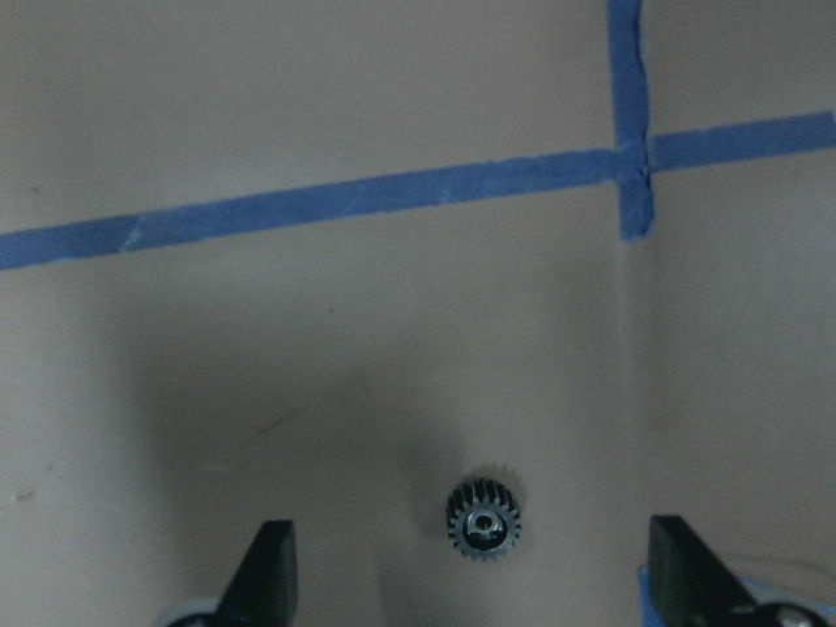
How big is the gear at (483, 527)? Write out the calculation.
Real size: about 2.4 cm
Edges: (478, 478), (487, 557)
Apparent size = sqrt((487 - 478)^2 + (557 - 478)^2) = 80 px
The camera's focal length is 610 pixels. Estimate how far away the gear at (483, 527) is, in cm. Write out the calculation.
Depth = focal length * real size / apparent size = 610 * 2.4 / 80 = 18.3 cm
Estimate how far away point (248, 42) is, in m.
0.159
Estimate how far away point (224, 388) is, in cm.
17.8
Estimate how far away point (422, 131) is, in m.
0.163
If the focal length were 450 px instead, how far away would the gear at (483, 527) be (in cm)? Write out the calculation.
Depth = focal length * real size / apparent size = 450 * 2.4 / 80 = 13.5 cm
